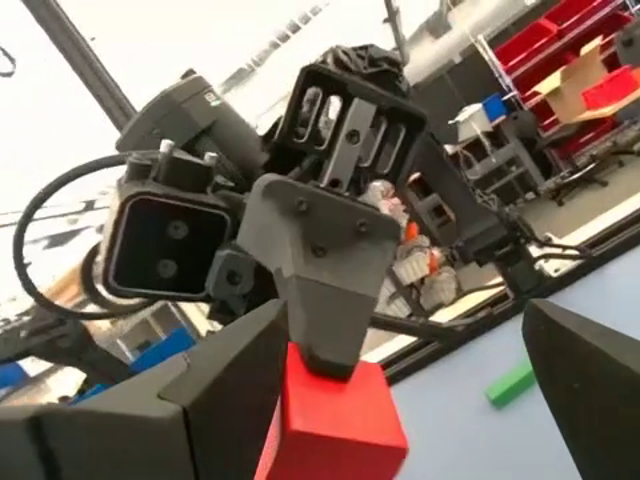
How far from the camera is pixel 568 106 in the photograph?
2.209m

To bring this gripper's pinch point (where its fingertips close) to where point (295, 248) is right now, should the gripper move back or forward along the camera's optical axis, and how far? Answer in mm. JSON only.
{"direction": "forward", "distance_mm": 46}

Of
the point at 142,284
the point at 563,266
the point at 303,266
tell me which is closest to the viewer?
the point at 303,266

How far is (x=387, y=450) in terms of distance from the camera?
10.2 cm

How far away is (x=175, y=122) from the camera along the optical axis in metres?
0.231

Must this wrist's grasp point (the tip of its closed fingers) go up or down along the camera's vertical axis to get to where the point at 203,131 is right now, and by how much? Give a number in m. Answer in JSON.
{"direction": "up", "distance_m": 0.076}

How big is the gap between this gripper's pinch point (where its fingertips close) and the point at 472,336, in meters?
0.525

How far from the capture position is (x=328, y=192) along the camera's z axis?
16.7cm

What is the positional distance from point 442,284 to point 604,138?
206.9 cm

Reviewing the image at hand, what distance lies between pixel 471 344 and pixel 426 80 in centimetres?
373.1

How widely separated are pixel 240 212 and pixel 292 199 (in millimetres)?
45

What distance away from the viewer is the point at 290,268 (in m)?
0.148

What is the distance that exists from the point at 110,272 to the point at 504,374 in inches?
16.95

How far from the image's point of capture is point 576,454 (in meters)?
0.079

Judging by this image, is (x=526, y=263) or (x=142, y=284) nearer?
(x=142, y=284)

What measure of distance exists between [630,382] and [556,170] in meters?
4.052

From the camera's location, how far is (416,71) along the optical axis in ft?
12.863

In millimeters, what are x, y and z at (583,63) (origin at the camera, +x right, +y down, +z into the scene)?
(1388, -934, 2123)

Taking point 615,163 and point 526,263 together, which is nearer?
point 526,263

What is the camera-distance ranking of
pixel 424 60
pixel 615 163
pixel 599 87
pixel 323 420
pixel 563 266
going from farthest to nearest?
1. pixel 424 60
2. pixel 615 163
3. pixel 599 87
4. pixel 563 266
5. pixel 323 420

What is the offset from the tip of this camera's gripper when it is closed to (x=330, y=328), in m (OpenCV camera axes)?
(-0.019, 0.008, 0.021)

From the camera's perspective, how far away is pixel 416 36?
387.1 cm

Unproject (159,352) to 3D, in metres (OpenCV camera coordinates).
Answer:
(-1.190, 0.843, 3.338)

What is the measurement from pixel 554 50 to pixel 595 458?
406.2 centimetres

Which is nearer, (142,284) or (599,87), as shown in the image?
(142,284)

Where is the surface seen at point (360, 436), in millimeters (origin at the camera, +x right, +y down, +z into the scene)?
(10, 47, 103)

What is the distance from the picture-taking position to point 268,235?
0.542 ft
